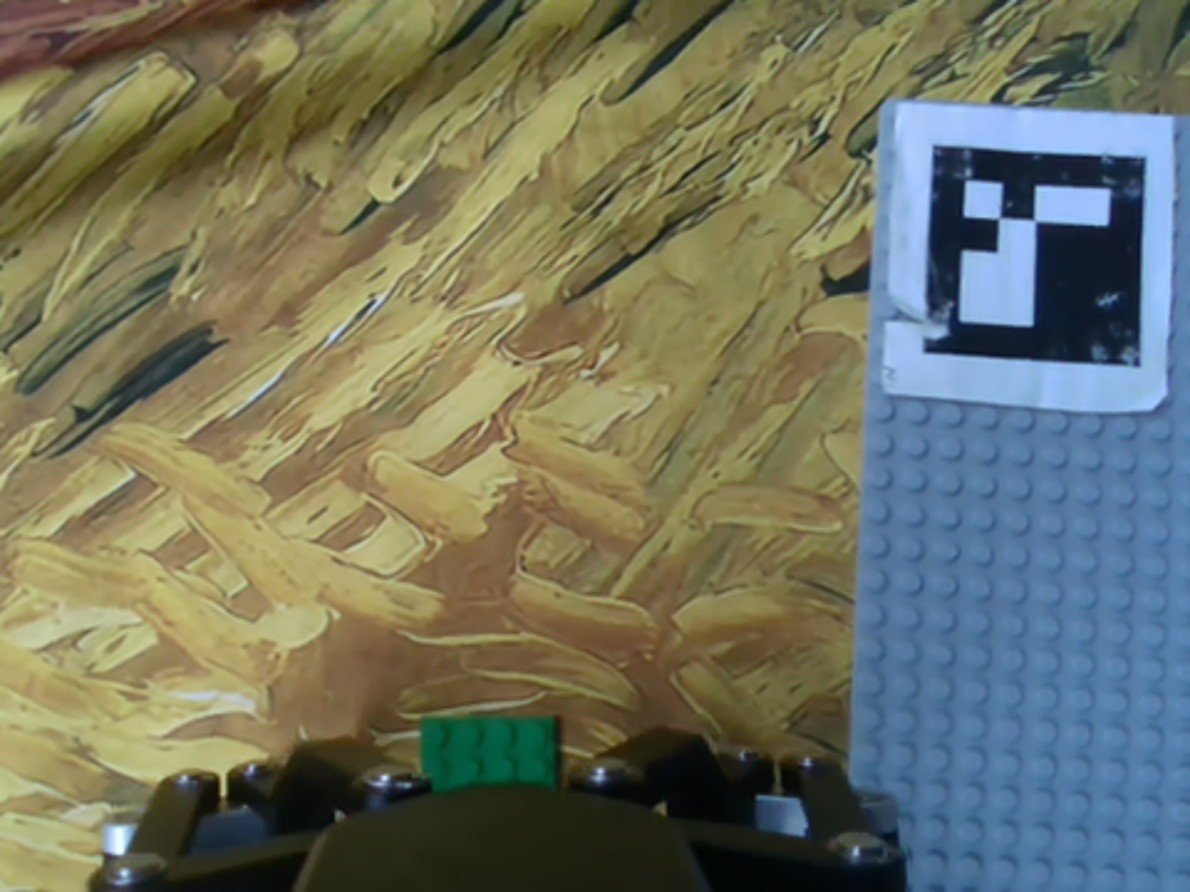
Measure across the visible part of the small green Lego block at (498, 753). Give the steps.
True size: about 3.3 cm
Endpoints: (420, 753), (561, 753)
Size in pixels = 561 - 420 = 141 px
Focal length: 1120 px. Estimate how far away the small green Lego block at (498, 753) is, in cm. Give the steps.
Depth = focal length * true size / size in pixels = 1120 * 3.3 / 141 = 26.2 cm
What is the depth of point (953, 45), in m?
0.271
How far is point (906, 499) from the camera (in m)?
0.263
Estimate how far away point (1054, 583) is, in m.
0.260
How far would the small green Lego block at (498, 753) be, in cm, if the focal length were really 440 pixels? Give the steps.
Depth = focal length * true size / size in pixels = 440 * 3.3 / 141 = 10.3 cm
